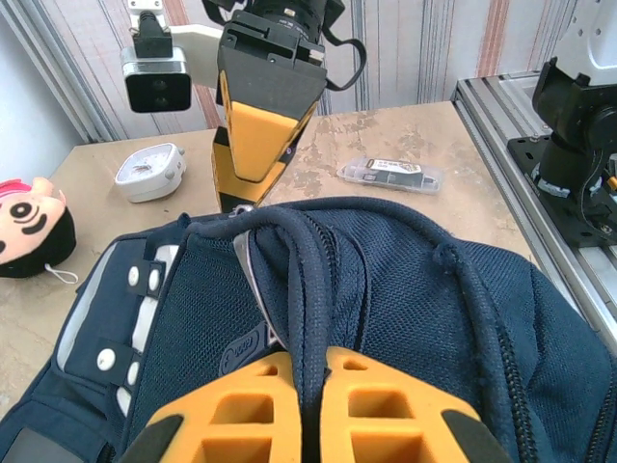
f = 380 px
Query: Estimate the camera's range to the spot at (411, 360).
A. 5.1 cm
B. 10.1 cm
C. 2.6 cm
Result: B.
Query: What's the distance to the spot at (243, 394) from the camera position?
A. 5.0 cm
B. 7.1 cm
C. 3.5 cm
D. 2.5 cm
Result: B.
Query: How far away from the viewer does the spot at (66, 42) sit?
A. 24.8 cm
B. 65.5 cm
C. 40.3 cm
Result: B.
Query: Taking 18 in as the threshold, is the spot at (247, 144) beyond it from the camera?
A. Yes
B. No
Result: B.
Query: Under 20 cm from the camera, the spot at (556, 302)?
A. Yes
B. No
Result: A.
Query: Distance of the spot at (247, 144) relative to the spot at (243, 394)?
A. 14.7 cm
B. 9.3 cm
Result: A.
